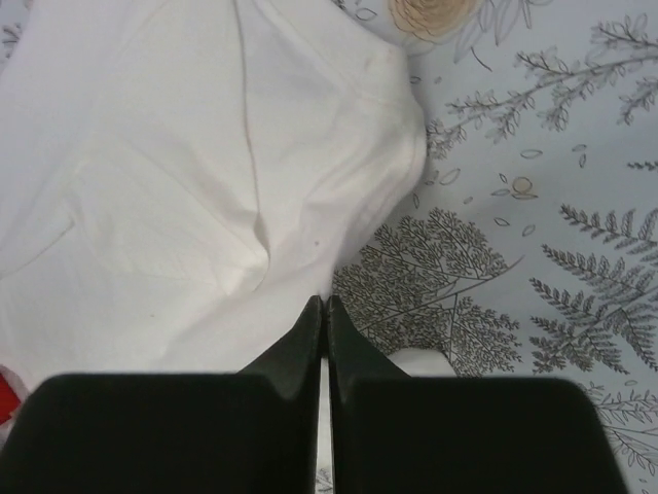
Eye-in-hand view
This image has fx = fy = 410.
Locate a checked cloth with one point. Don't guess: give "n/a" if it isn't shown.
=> n/a
